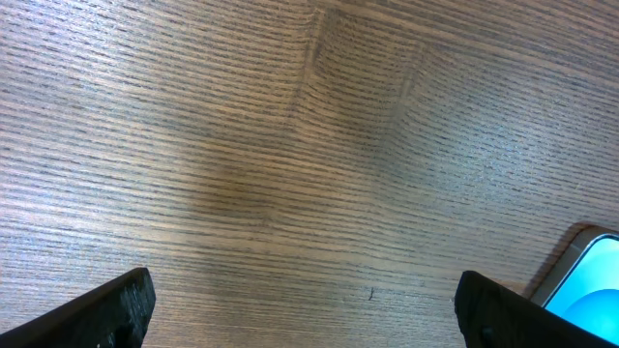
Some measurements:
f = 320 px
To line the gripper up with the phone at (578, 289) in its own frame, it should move 13.4 cm right and 4.7 cm down.
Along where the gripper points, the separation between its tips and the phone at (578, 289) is 4.3 cm.
